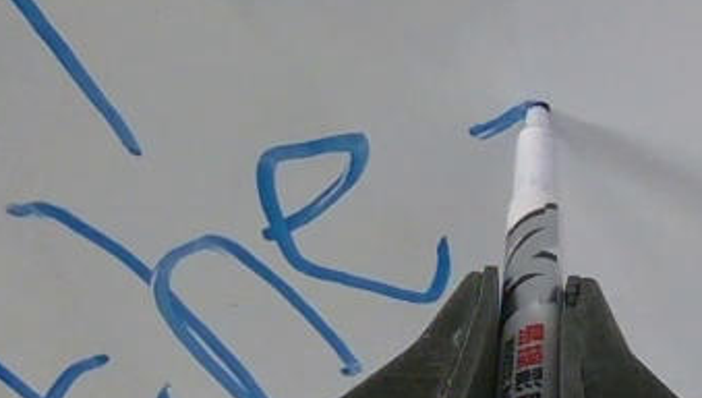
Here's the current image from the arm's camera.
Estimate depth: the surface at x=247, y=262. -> 8 inches
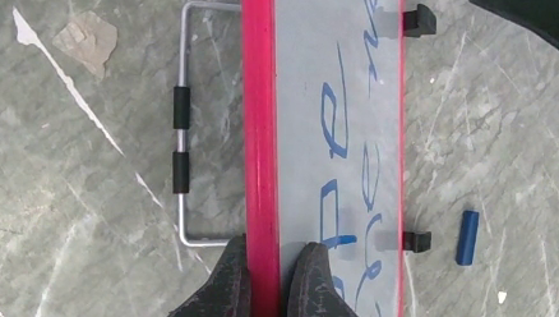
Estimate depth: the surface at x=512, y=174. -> 17 inches
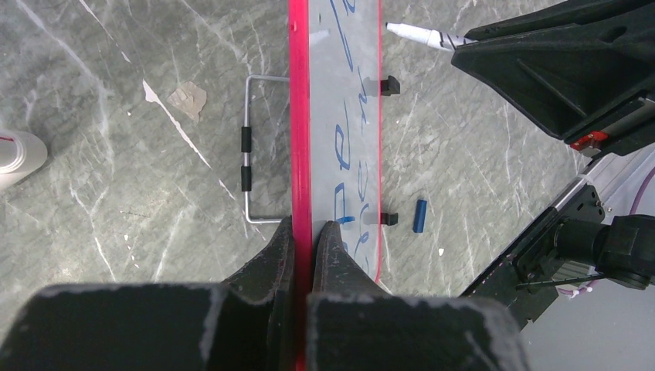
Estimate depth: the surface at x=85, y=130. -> 12 inches
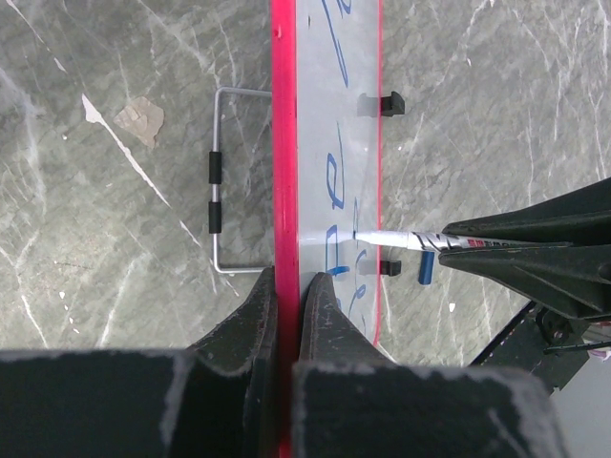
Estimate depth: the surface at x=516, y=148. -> 18 inches
